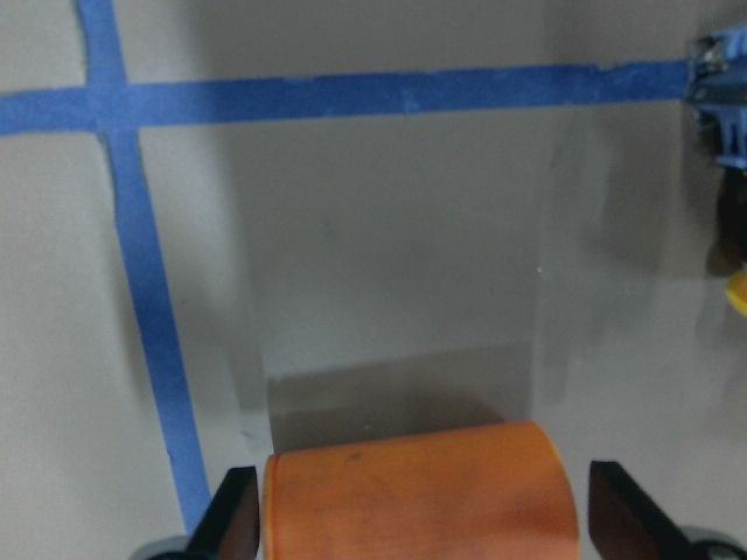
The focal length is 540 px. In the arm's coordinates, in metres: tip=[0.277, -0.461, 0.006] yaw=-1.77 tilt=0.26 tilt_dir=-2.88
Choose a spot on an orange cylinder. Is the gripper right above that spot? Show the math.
Orange cylinder: at (473, 492)
Where the gripper would land: (418, 476)
Gap right in the picture ≈ 0.012 m
Gap up in the picture ≈ 0.008 m, ignoring height (the point only appears below the landing spot because of the viewpoint)
Picture right, in the arm's axes = (cos(yaw), sin(yaw)) = (cos(-1.77), sin(-1.77)) = (-0.198, -0.980)
Picture up, in the arm's axes = (-sin(yaw), cos(yaw)) = (0.980, -0.198)
Move = gap right × picture right + gap up × picture up = 0.012 × (-0.198, -0.980) + 0.008 × (0.980, -0.198) = (0.005, -0.013) m
New position = tip + move = (0.277, -0.461) + (0.005, -0.013) = (0.282, -0.474) m
Length of the move = √(0.005² + (-0.013)²) = 0.014 m
Lined up (within 0.02 m)? 0.014 < 0.02, so yes
